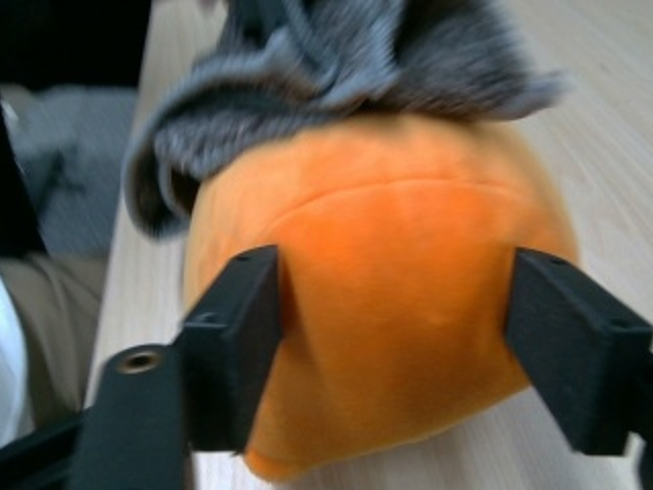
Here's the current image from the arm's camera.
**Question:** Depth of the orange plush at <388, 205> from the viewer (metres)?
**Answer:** It's about 0.087 metres away.

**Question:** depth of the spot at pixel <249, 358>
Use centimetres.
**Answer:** 7.2 centimetres or so.

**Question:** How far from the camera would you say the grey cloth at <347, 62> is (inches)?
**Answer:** 4.0 inches, roughly.

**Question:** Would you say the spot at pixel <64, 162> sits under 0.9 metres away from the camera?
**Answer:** no

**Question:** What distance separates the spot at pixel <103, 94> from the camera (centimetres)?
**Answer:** Maybe 156.8 centimetres.

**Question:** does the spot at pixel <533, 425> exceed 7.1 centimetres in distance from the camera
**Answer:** yes

